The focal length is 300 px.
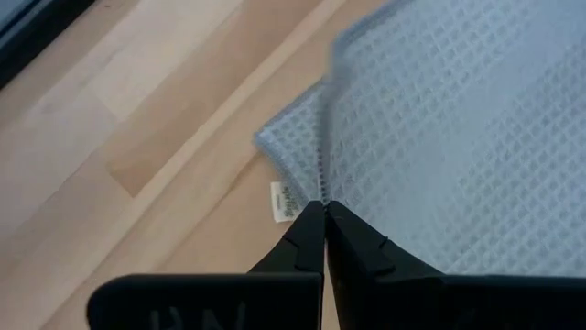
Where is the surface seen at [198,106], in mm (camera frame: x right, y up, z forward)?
(-67, 42, 202)

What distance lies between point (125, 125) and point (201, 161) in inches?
2.54

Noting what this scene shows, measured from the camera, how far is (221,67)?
0.207 meters

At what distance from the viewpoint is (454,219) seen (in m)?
0.165

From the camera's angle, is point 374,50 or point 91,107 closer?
point 374,50

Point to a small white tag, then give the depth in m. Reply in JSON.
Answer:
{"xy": [282, 201], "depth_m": 0.181}

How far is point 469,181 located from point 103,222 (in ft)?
0.747

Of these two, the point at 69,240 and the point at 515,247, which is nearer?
the point at 515,247

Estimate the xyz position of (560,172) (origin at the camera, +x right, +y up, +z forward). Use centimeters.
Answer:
(15.1, -0.3, 16.7)

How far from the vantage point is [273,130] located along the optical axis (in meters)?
0.190

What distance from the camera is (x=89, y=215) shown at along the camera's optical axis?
7.65 inches

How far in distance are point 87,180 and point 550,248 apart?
0.935 feet

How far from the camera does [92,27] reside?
0.749 feet

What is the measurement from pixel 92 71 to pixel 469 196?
0.271 m

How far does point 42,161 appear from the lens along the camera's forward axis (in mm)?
208

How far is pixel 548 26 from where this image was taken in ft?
0.601

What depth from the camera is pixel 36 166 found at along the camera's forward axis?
8.16 inches
